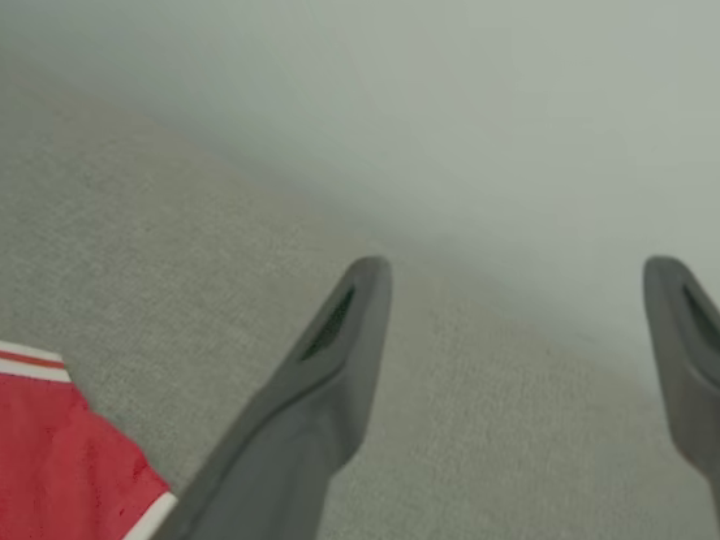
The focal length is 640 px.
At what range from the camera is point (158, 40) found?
637mm

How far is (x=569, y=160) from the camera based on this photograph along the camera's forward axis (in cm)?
52.3

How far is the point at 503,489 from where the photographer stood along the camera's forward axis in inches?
13.83

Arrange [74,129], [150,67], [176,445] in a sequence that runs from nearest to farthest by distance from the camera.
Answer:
[176,445]
[74,129]
[150,67]

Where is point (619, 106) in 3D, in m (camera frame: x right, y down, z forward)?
(0.207, -0.134, 0.479)

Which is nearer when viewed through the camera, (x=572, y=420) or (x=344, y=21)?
(x=572, y=420)

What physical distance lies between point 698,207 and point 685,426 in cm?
48.7

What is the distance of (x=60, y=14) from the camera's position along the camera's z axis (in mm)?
668

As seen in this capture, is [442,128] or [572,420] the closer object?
[572,420]

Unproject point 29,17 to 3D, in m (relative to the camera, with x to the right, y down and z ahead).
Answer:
(-0.319, -0.249, 0.687)

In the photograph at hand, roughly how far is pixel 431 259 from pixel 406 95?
171 mm

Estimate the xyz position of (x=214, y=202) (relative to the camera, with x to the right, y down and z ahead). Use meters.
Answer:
(-0.094, -0.046, 0.451)

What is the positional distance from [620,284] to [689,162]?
0.141 meters

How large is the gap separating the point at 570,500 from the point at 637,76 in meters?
0.320

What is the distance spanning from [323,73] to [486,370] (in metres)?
0.315

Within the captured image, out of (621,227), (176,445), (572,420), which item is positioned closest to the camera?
(176,445)

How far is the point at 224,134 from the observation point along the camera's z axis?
66.3 cm

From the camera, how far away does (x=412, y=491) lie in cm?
33.6

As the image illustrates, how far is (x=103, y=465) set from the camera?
305 mm

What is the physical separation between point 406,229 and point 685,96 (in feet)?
0.964

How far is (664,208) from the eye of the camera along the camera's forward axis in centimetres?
50.9

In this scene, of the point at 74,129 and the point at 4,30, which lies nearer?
the point at 74,129

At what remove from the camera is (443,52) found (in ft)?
1.706
